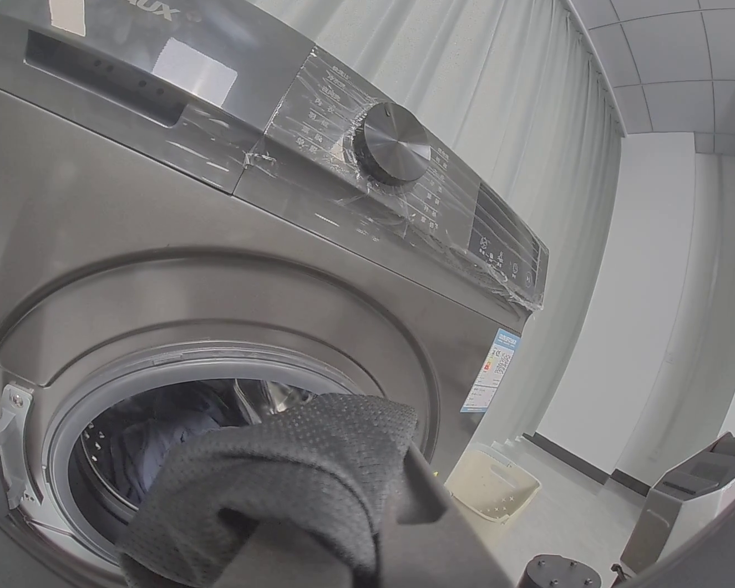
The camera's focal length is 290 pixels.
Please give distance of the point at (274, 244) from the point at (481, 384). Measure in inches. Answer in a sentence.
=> The distance from the point at (274, 244) to the point at (481, 384) is 11.6 inches.
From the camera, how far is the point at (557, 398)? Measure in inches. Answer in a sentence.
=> From the viewpoint of this photo, the point at (557, 398) is 77.1 inches away.
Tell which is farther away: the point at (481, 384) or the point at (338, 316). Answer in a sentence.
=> Comparing the point at (338, 316) and the point at (481, 384), the more distant object is the point at (481, 384).
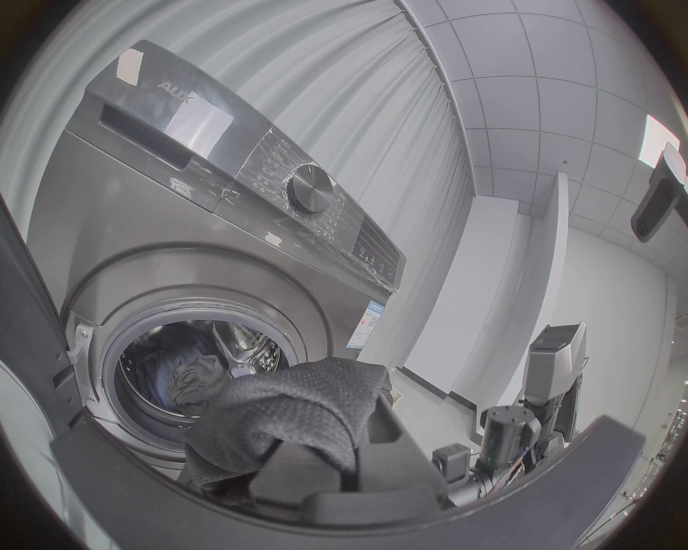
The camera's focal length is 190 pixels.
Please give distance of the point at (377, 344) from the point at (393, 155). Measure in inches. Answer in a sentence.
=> The distance from the point at (377, 344) to the point at (393, 155) is 59.9 inches.
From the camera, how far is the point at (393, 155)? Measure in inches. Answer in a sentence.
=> From the viewpoint of this photo, the point at (393, 155) is 41.1 inches away.
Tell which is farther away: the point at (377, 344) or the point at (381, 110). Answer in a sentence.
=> Comparing the point at (381, 110) and the point at (377, 344), the more distant object is the point at (377, 344).
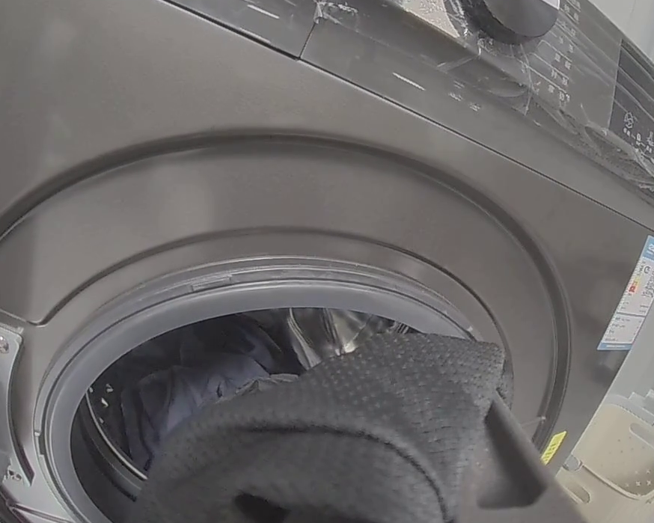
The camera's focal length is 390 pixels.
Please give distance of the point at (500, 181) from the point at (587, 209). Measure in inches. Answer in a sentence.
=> The distance from the point at (500, 181) to the point at (587, 209) is 3.3 inches.
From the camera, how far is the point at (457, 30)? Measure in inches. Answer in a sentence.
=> From the viewpoint of this photo, the point at (457, 30) is 6.0 inches away.
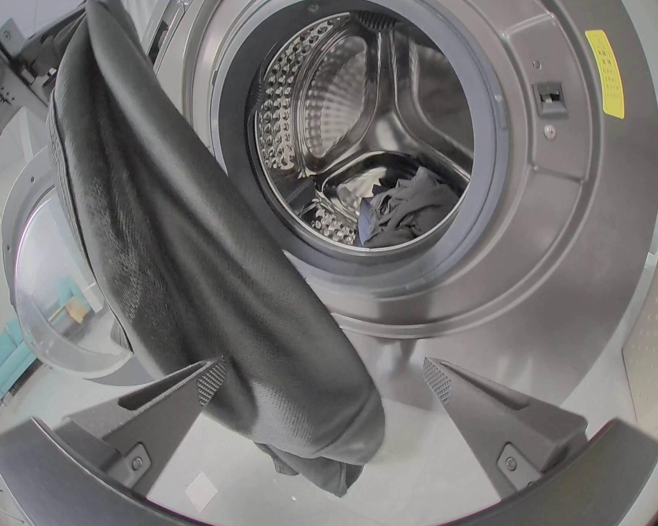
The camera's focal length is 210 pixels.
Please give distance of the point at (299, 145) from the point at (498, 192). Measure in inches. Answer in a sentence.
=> The distance from the point at (299, 145) to the point at (498, 192) is 19.6 inches.
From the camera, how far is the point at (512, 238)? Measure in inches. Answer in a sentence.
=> From the viewpoint of this photo, the point at (512, 238) is 5.1 inches away.
